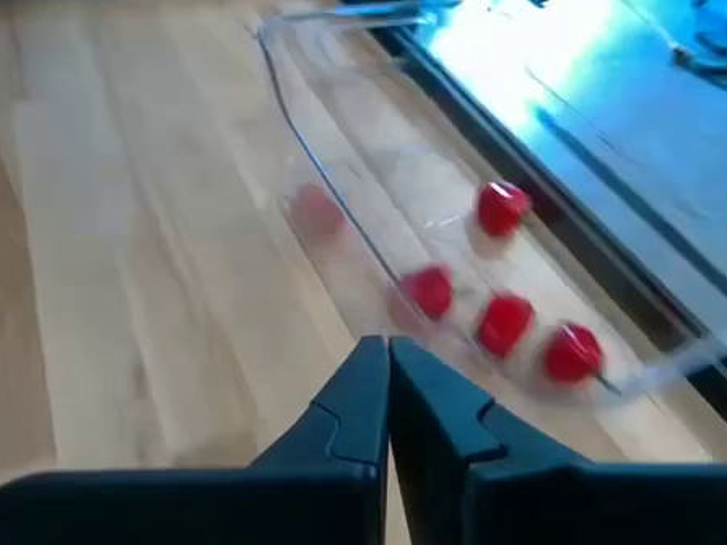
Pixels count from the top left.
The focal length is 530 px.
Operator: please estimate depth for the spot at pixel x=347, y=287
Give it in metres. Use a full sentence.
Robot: The z-distance from the camera to the spot at pixel x=347, y=287 is 0.315 meters.
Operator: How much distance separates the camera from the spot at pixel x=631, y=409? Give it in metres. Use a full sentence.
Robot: The spot at pixel x=631, y=409 has a depth from the camera of 0.292 meters.
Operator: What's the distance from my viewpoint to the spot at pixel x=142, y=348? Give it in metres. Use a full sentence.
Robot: Measured from the camera, the spot at pixel x=142, y=348 is 0.267 meters away.
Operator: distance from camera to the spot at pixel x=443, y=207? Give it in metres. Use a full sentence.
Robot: From the viewpoint of this photo, the spot at pixel x=443, y=207 is 0.371 meters away.
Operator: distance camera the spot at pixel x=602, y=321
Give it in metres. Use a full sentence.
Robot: In this image, the depth of the spot at pixel x=602, y=321 is roughly 0.329 meters.
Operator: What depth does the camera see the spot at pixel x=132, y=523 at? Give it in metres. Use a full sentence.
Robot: The camera's distance to the spot at pixel x=132, y=523 comes out to 0.034 meters.
